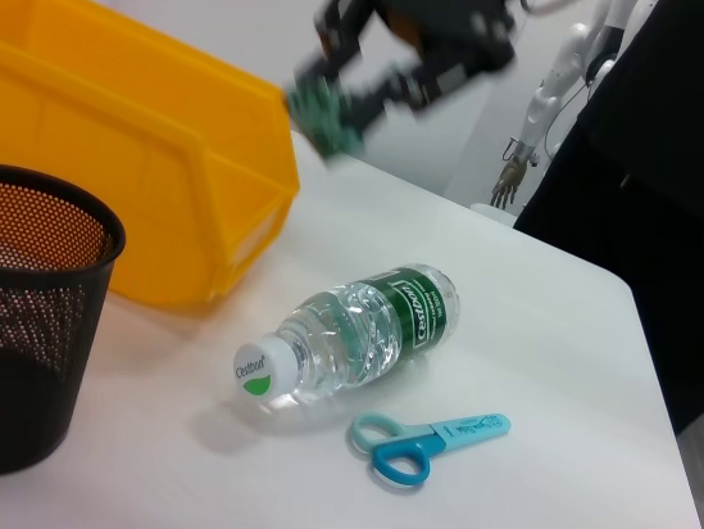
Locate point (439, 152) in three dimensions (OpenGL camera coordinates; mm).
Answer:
(97, 124, -866)

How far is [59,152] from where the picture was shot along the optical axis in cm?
42.8

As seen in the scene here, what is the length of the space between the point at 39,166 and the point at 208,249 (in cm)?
10.3

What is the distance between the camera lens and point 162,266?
0.44m

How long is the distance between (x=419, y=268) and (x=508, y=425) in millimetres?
116

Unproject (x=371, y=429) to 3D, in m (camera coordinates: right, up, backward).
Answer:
(0.011, -0.095, -0.445)

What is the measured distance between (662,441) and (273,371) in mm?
325

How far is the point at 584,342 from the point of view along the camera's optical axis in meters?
0.66

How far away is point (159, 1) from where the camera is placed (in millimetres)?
818

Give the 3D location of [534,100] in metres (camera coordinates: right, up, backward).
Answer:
(0.554, 0.498, -2.389)

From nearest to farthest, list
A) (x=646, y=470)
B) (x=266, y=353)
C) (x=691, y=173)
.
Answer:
1. (x=266, y=353)
2. (x=646, y=470)
3. (x=691, y=173)

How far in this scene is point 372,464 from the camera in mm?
420

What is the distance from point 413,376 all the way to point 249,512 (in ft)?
0.59

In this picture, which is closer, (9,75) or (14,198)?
(14,198)

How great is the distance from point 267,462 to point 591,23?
2068 mm

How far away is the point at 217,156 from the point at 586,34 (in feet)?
6.28

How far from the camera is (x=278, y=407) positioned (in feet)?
1.42

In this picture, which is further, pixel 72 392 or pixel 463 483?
pixel 463 483

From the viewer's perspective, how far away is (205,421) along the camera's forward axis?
1.316 ft

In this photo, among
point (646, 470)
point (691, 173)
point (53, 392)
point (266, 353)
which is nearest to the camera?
point (53, 392)

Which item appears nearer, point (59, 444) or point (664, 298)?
point (59, 444)

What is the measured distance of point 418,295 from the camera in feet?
1.59

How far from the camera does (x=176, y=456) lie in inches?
14.69
